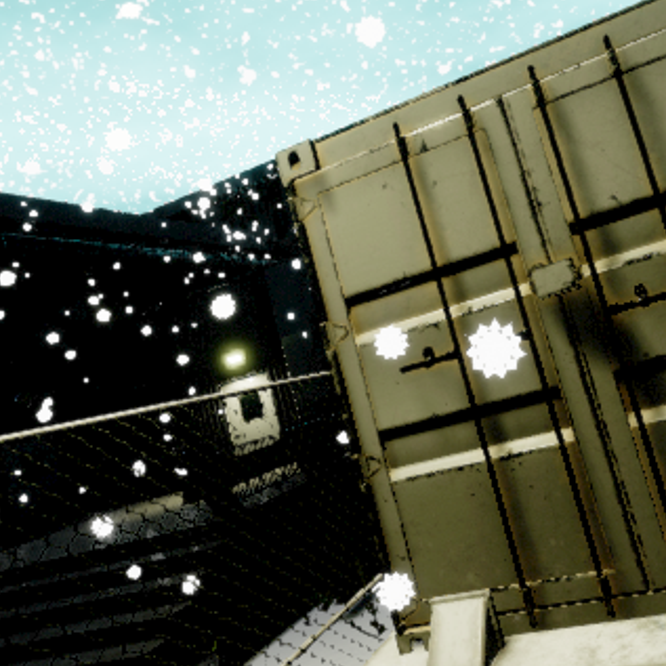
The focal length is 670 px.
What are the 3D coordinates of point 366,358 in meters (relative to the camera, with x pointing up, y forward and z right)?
(-0.12, 3.55, 0.18)

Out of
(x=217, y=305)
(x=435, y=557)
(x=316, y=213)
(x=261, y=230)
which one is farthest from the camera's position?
(x=261, y=230)

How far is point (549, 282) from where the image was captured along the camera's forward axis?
2.98 meters

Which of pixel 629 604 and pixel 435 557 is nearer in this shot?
pixel 629 604

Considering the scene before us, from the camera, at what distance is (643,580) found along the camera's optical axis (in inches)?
115

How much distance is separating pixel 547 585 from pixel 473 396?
931 mm

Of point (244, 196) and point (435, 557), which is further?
point (244, 196)

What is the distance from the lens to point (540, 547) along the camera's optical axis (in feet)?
10.3

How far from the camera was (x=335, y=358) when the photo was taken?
3595 millimetres

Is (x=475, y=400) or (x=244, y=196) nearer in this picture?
(x=475, y=400)

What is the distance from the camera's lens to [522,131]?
10.1ft

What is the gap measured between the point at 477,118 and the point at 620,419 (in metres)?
1.59

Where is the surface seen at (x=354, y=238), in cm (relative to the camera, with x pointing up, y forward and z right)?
(51, 356, 12)

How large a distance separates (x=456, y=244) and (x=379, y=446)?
3.64 ft

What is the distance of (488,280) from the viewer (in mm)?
3240

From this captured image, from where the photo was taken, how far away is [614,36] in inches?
112

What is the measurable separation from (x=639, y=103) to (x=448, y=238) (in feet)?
3.62

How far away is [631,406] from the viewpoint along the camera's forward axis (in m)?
2.94

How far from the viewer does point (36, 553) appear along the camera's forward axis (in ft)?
46.8

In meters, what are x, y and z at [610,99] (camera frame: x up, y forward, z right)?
(1.08, 2.88, 1.28)

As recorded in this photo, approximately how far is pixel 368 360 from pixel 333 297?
0.39 m

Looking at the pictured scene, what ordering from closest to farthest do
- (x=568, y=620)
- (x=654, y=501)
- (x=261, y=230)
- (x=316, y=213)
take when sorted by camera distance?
(x=654, y=501) → (x=568, y=620) → (x=316, y=213) → (x=261, y=230)

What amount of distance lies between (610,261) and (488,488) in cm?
124
